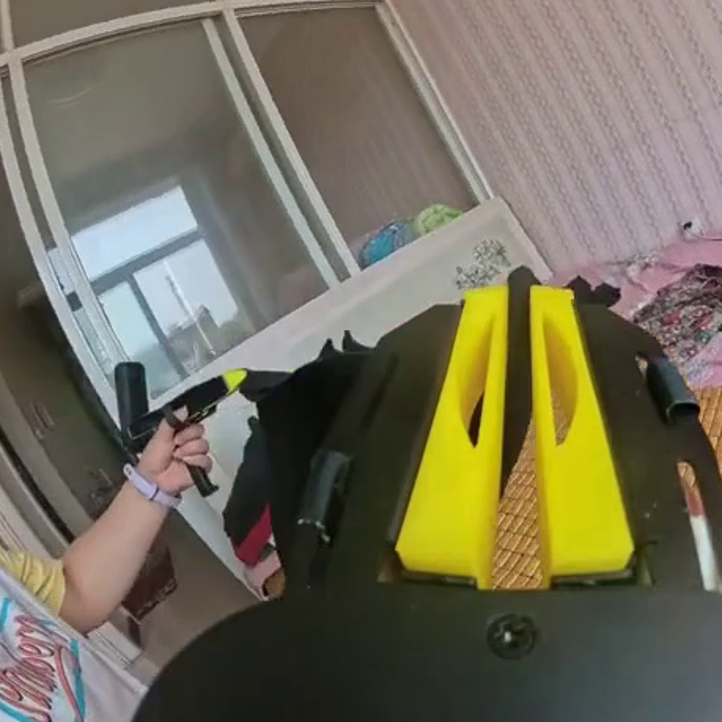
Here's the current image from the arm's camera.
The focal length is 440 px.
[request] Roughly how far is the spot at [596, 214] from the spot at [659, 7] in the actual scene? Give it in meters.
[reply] Somewhere around 0.98 m.
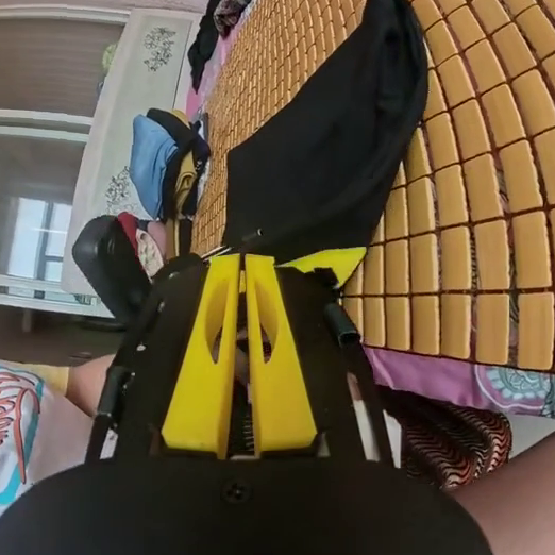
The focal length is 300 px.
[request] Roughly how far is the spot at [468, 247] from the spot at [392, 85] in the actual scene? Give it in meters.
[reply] Somewhere around 0.14 m.
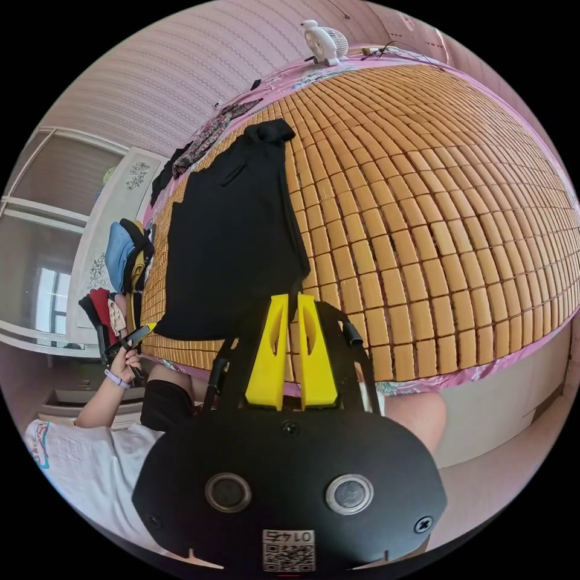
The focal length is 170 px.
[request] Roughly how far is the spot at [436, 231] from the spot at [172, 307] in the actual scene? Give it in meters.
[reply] Somewhere around 0.52 m.
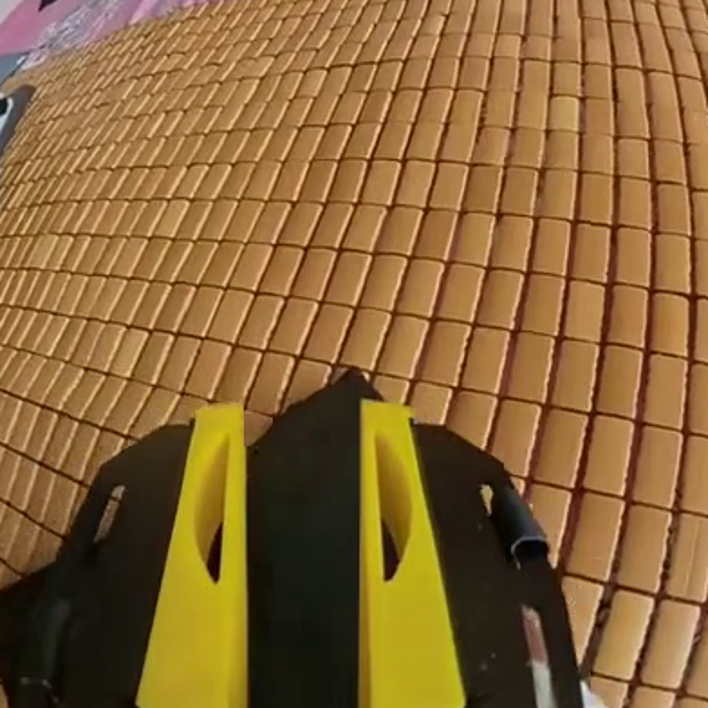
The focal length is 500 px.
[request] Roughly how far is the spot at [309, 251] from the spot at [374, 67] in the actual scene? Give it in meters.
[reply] Somewhere around 0.18 m.
